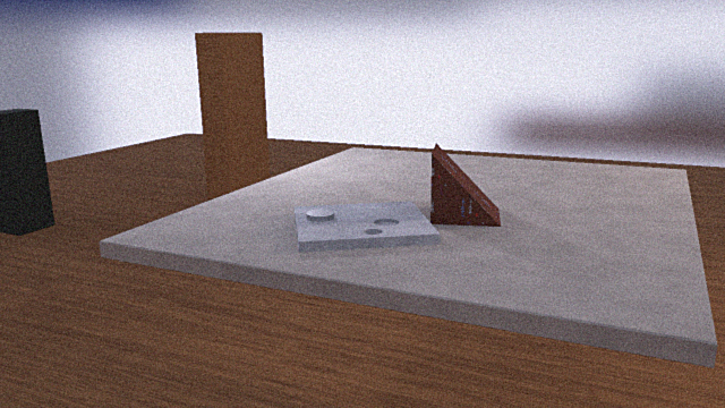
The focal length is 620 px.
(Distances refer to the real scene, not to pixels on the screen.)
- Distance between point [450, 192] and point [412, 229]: 0.111 meters
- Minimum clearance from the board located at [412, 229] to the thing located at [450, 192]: 0.011 meters
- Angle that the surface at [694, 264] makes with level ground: 1°
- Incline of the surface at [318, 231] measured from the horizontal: 0°
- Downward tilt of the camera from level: 15°
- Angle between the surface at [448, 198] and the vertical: 0°
